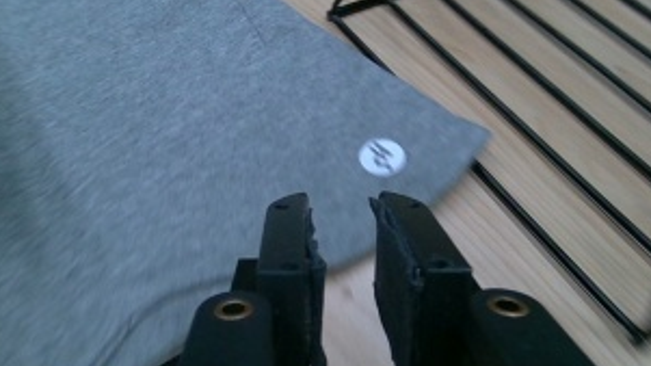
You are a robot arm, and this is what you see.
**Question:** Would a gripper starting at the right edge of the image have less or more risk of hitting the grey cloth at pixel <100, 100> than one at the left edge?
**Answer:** less

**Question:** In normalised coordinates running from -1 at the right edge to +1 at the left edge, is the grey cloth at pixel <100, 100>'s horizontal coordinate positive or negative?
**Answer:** positive

